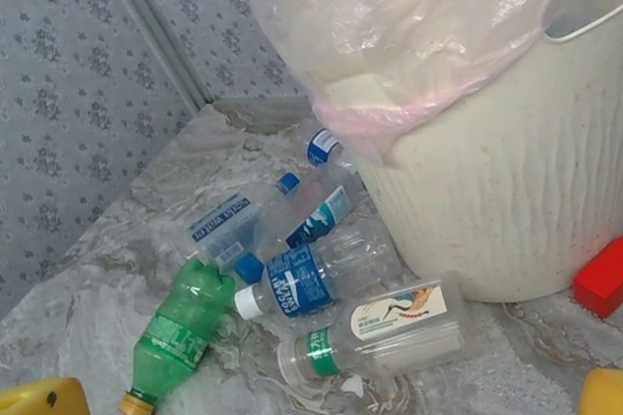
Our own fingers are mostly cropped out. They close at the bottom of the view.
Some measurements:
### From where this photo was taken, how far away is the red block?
~38.7 cm.

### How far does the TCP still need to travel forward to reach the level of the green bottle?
~31.2 cm.

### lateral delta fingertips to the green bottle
Left: 14.1 cm.

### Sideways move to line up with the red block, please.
Right: 22.2 cm.

